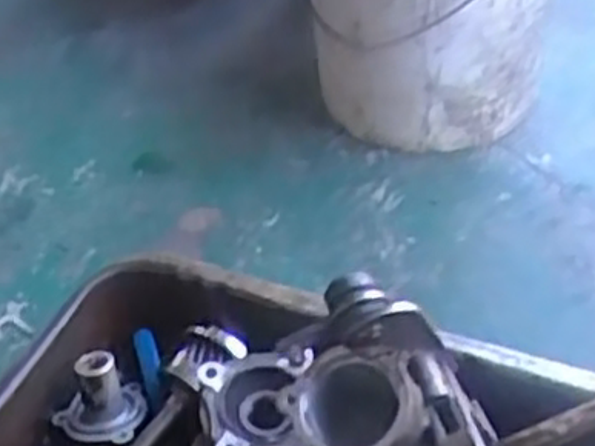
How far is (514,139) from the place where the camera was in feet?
3.969

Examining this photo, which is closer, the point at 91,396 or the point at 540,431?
the point at 540,431

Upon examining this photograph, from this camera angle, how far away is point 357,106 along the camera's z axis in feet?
4.000

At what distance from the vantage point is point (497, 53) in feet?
3.728

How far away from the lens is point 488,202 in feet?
3.721

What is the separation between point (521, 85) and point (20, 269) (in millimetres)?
580

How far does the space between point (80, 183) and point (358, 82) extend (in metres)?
0.335

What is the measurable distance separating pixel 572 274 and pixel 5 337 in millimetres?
544

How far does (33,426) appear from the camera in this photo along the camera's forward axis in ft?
2.945

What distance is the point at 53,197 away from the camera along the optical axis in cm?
117.4

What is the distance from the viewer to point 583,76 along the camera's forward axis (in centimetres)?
126.2

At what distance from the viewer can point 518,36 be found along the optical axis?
114.3cm

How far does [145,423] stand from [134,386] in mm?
48

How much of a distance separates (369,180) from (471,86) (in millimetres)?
146

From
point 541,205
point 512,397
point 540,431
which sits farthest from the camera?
point 541,205

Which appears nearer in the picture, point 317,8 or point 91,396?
point 91,396

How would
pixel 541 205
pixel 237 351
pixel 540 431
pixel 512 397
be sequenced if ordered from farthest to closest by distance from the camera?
pixel 541 205 → pixel 237 351 → pixel 512 397 → pixel 540 431

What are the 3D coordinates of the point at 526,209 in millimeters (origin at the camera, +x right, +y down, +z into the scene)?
(232, -13, 1119)

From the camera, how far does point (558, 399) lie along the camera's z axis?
0.812 metres

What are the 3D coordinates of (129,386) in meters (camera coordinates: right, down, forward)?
(-0.148, 0.145, 0.923)

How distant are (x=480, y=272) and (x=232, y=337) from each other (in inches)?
10.88

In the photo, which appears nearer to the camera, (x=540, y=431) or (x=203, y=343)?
(x=540, y=431)

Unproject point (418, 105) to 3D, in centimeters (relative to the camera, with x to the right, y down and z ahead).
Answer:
(12.8, -12.6, 115.5)
